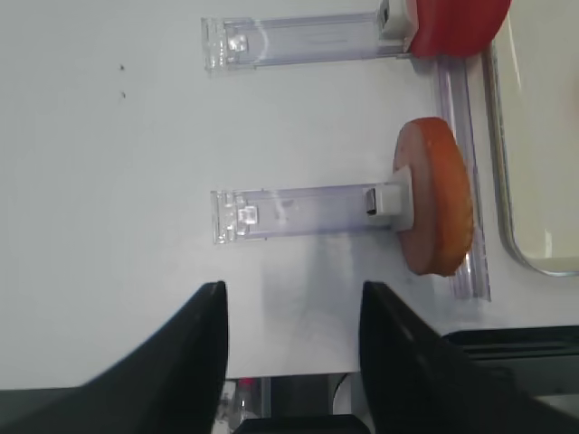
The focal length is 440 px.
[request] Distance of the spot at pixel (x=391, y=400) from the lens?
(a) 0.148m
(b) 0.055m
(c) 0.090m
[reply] c
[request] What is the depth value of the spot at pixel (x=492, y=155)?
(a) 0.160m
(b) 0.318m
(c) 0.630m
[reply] b
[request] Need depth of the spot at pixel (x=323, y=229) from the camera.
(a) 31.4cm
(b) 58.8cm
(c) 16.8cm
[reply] a
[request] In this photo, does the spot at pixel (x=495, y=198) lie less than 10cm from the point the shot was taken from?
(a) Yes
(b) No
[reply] b
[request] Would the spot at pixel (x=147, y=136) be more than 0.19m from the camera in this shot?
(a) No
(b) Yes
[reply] b
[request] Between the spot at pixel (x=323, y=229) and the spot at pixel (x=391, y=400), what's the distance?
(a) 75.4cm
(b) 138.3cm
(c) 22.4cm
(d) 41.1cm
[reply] c
